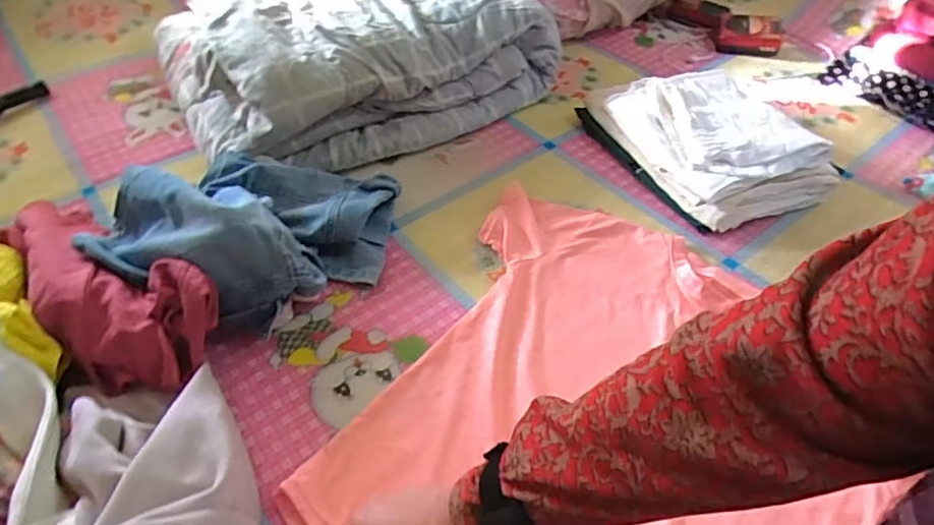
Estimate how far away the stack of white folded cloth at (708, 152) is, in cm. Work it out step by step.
Edge pixels: (577, 109), (840, 181)
Actual span ≈ 41.1 cm
Apparent span = sqrt((840 - 577)^2 + (181 - 109)^2) = 273 px
Focal length ≈ 570 px
Distance = focal length * actual span / apparent span = 570 * 41.1 / 273 = 85.8 cm
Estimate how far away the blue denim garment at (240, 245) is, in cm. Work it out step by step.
Edge pixels: (76, 235), (378, 278)
Actual span ≈ 37.8 cm
Apparent span = sqrt((378 - 76)^2 + (278 - 235)^2) = 305 px
Distance = focal length * actual span / apparent span = 570 * 37.8 / 305 = 70.6 cm
